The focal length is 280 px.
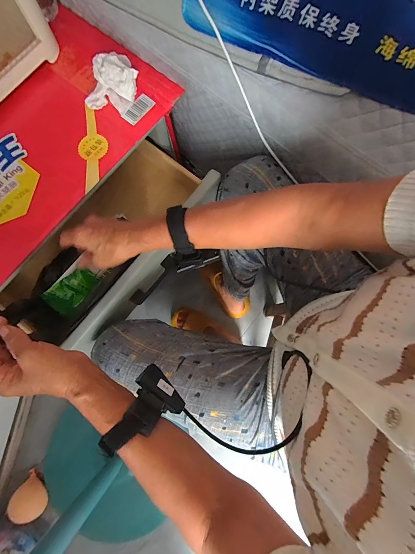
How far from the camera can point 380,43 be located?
1.108 feet

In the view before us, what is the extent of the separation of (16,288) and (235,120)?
0.48 meters

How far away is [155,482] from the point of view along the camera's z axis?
0.28 metres

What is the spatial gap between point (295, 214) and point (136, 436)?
0.972 feet

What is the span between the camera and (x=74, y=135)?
47.5 centimetres

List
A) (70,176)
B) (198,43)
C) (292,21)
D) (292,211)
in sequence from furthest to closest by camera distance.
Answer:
(70,176) > (198,43) > (292,21) > (292,211)

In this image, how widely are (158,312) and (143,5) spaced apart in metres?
0.68

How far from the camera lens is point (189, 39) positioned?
1.317ft

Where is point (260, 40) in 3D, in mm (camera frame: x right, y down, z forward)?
(72, -319, 372)

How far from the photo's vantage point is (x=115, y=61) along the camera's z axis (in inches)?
18.00

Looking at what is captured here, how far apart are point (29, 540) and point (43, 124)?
95.8cm

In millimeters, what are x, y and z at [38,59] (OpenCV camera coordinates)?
(-293, -378, 479)

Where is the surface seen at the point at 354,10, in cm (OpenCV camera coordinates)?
(17.8, -32.2, 33.3)

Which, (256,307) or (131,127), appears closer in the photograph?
(131,127)

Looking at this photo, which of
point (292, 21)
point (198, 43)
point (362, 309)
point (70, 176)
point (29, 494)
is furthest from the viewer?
point (29, 494)

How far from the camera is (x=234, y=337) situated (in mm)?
813

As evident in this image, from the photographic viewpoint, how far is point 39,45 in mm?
469

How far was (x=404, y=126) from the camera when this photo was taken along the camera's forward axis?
1.170 feet

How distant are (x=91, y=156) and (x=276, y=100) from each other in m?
0.31

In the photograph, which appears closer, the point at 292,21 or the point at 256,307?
the point at 292,21

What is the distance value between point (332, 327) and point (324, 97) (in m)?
0.31

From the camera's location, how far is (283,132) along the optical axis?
1.344ft

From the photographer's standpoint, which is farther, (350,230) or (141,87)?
(141,87)
